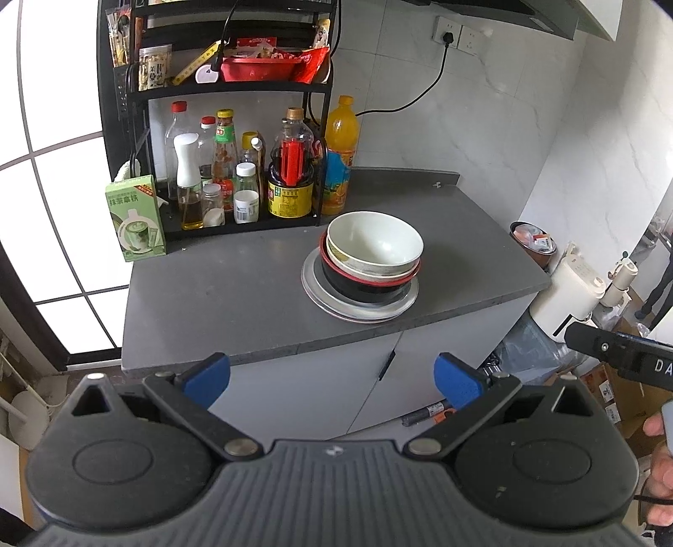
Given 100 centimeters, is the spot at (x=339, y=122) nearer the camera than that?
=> yes
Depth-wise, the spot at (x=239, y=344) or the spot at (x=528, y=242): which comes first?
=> spot at (x=239, y=344)
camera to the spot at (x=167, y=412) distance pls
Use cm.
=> 6.9
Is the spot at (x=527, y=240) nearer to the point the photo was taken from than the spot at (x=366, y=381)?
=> no
